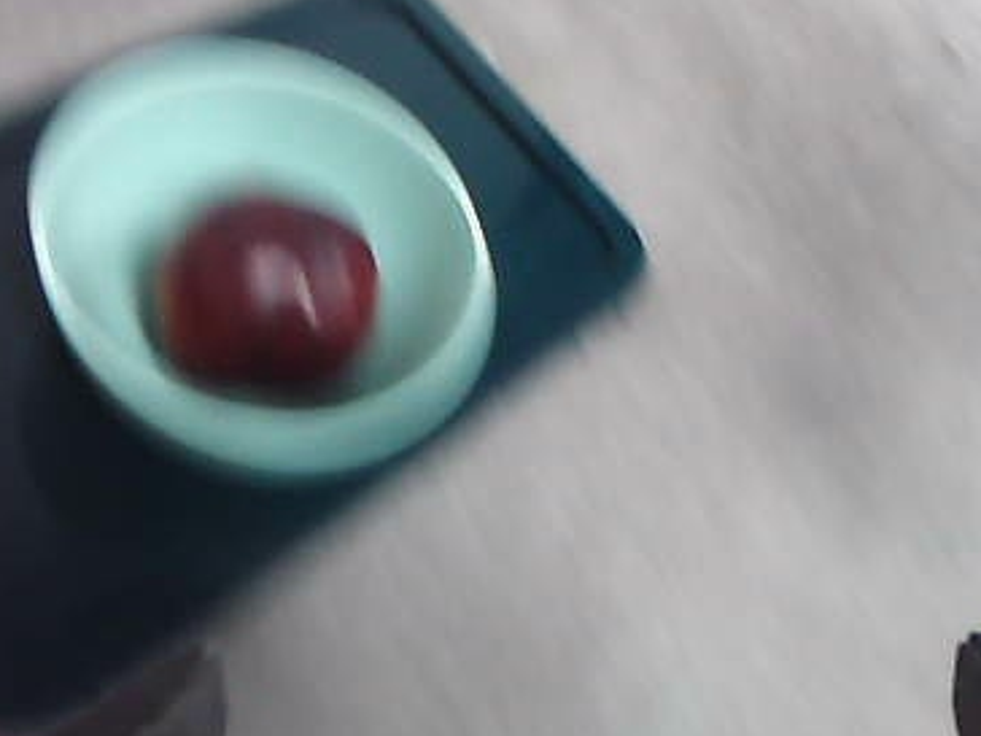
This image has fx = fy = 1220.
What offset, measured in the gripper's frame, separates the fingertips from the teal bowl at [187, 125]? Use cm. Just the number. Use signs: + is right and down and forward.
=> -12.3, -1.4, +26.6
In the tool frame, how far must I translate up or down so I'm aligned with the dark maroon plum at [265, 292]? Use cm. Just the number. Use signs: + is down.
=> +2.6
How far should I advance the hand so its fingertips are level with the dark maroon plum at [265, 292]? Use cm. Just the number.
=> 22.8
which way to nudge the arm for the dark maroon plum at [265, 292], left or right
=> left
